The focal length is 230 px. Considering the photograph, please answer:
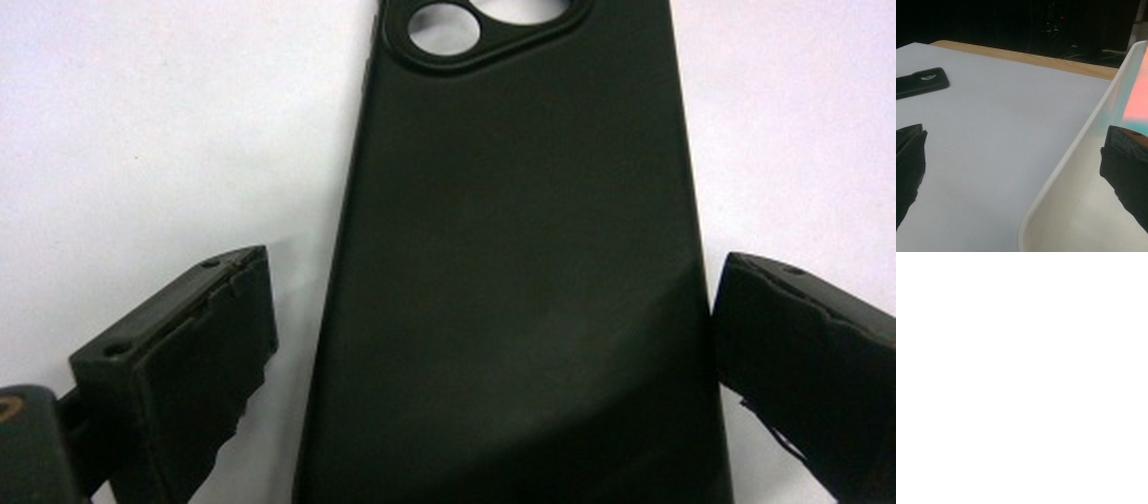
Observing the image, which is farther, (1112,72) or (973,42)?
(973,42)

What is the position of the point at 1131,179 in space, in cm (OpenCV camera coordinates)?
(3.8, 1.9, 8.5)

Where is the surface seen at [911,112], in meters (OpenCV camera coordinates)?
(-0.173, -0.021, 0.336)

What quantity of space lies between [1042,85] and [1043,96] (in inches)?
1.36

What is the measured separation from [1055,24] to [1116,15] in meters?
0.44

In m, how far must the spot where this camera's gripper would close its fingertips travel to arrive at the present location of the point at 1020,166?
0.14

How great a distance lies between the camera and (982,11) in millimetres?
1441

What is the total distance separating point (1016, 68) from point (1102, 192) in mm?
301

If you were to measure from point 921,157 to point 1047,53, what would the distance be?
73.92 inches

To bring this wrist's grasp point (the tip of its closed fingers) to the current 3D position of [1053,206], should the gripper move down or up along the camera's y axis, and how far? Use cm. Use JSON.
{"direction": "down", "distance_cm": 3.8}

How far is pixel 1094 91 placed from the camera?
1.226 feet

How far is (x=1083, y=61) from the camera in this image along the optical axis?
194.1 centimetres

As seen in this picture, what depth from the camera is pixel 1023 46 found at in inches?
64.13

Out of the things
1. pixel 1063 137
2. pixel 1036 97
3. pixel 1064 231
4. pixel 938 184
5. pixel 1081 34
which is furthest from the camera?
pixel 1081 34

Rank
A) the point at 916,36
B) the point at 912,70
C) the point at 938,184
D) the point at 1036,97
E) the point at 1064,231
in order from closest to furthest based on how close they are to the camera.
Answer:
the point at 1064,231
the point at 938,184
the point at 1036,97
the point at 912,70
the point at 916,36

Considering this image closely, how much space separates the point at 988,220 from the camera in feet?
0.65

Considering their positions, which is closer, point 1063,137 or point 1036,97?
point 1063,137

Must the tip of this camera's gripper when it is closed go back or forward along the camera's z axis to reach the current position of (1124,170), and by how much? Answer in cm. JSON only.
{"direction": "back", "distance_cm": 2.4}

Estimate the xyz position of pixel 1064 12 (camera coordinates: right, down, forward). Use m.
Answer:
(0.341, -0.932, 1.920)

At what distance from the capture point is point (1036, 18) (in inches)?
59.68

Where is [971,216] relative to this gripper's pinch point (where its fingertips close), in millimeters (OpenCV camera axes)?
(-39, 76, 89)

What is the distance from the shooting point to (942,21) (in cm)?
145.8

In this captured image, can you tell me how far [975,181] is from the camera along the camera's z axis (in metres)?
0.23

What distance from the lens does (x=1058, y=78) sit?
41.6cm

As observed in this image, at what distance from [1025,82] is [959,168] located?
0.21 meters

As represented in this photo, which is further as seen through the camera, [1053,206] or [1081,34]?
[1081,34]

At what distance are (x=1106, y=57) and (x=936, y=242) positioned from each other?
201.6 centimetres
